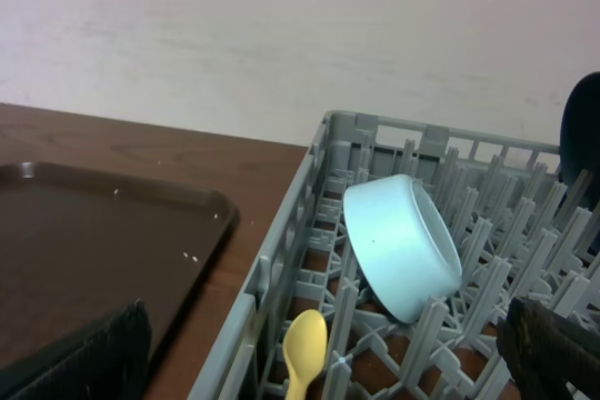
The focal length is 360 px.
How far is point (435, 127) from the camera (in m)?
0.476
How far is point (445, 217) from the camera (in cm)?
42.4
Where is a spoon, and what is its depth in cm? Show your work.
Position in the image: (305, 350)
Endpoints: (282, 354), (326, 354)
Size in pixels = 326 - 282 = 44 px
True size: about 3.1 cm
Distance = focal length * true size / size in pixels = 360 * 3.1 / 44 = 25.4 cm
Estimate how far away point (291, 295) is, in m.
0.312
